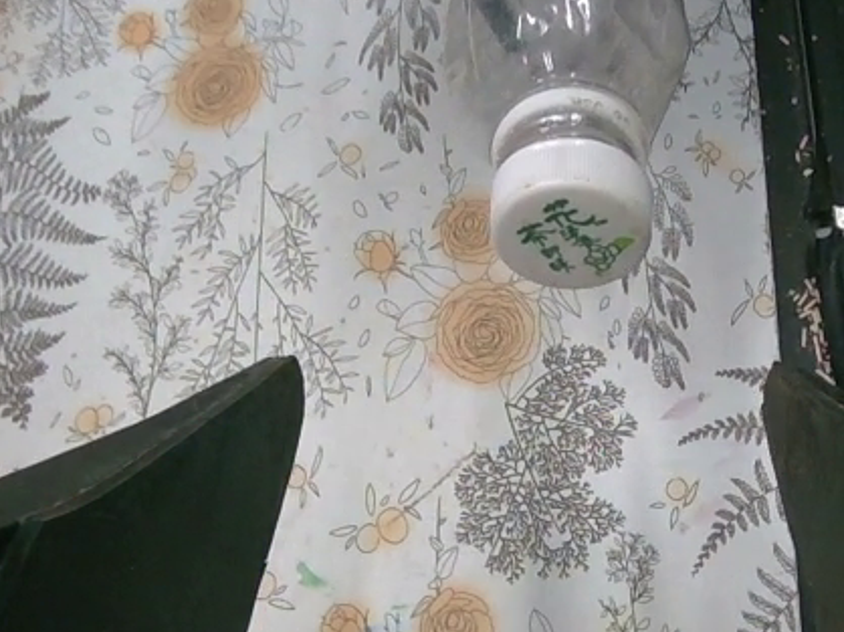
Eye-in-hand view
- Viewed in portrait after a clockwise quarter-turn, does the white cap at <572, 196> lie toward the top or bottom?
- Bottom
- Ranking the objects by how close they appear to the image's bottom edge, closest first, does the bottle at <568, 47> rank above the white cap at <572, 196>?
- No
- Which side of centre would the bottle at <568, 47> appear on in a copy of this photo wrongly mirrored left-to-right once, left or right?
- Left
